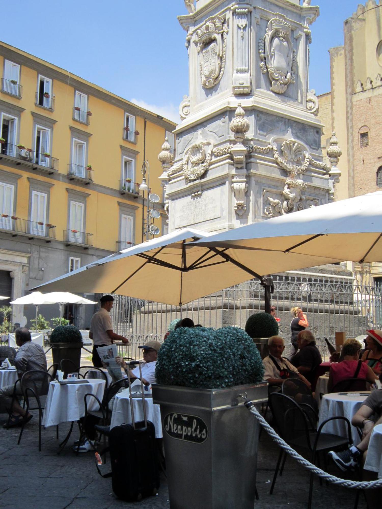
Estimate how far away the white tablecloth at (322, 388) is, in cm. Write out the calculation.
Edge pixels: (323, 375), (318, 408)
Physical size ~ 39.2 cm
Size in the image = sqrt((323 - 318)**2 + (408 - 375)**2) = 33 px
Focal length ~ 550 px
Depth = focal length * physical size / size in the image = 550 * 39.2 / 33 = 653.3 cm
